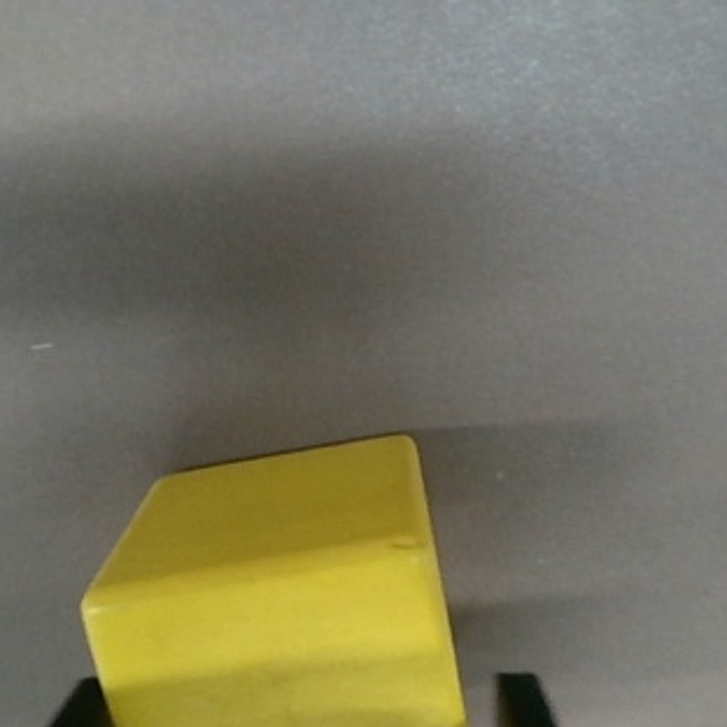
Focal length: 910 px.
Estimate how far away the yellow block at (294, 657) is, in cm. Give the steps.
True size ~ 4.8 cm
Opposite edges: (106, 692), (448, 630)
Apparent size = sqrt((448 - 106)**2 + (692 - 630)**2) = 348 px
Distance = focal length * true size / apparent size = 910 * 4.8 / 348 = 12.6 cm
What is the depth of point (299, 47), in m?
0.15
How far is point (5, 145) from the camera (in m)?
0.15
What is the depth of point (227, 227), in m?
0.15
